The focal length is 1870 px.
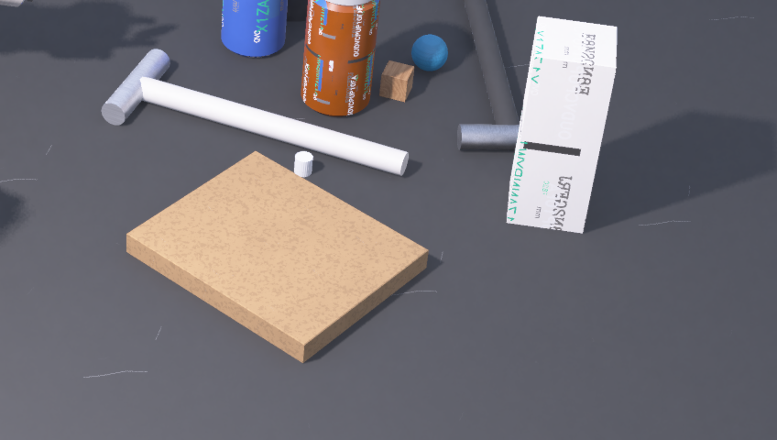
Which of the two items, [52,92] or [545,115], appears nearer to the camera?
[545,115]

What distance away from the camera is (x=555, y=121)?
1.773 metres

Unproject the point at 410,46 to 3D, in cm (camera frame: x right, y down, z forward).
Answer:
(2.4, -19.3, 208.4)

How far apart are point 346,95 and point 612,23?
38.3 centimetres

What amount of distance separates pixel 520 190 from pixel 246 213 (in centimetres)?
26.8

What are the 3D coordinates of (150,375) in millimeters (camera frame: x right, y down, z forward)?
(-209, 136, 1644)

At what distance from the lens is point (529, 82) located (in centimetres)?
177.7

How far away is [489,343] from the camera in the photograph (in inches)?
67.60

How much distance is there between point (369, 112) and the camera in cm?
198.0

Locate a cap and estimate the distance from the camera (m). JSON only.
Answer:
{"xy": [303, 164], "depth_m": 1.873}

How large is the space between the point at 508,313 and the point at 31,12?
67.5 cm

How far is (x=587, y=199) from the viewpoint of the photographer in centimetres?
182.7

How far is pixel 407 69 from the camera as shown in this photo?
199.8 centimetres

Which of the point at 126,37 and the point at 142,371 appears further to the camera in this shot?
the point at 126,37

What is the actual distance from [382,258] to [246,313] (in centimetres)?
14.9

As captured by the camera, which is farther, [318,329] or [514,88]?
[514,88]

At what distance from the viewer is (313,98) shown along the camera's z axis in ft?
6.417

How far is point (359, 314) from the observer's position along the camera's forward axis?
1.720 meters
